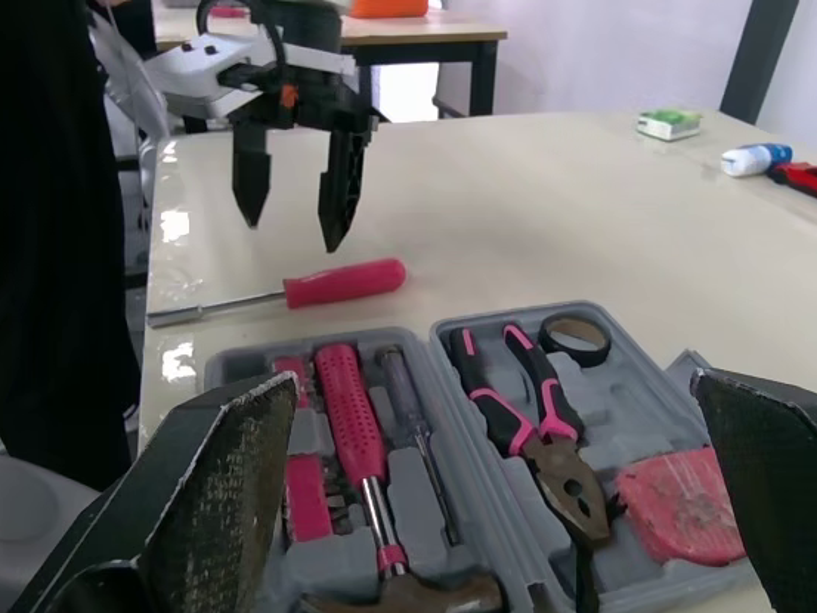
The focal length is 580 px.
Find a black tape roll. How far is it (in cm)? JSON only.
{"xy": [576, 336], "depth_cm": 35.3}
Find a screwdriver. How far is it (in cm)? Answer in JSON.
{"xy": [367, 279], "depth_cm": 40.4}
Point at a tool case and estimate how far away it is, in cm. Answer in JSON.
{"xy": [638, 412], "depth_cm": 30.4}
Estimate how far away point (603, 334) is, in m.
0.352
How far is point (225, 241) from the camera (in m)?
0.473
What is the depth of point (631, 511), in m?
0.256
